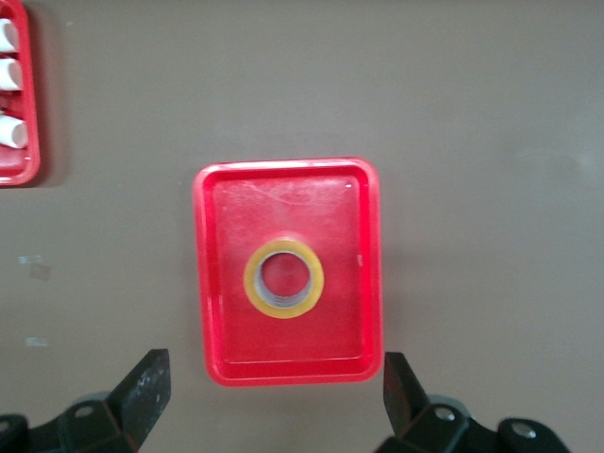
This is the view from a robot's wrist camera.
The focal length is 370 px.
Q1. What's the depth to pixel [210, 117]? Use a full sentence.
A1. The picture puts pixel [210, 117] at a depth of 54.5 centimeters.

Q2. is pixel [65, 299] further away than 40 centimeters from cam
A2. yes

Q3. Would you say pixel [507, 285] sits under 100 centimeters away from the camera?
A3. yes

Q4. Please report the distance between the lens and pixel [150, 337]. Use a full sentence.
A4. Looking through the camera, pixel [150, 337] is about 57.2 centimeters away.

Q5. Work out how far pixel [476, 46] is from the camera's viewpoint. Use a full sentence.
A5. The camera is separated from pixel [476, 46] by 53.6 centimeters.

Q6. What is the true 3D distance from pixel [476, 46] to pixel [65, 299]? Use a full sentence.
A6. As the crow flies, pixel [476, 46] to pixel [65, 299] is 73.6 centimeters.

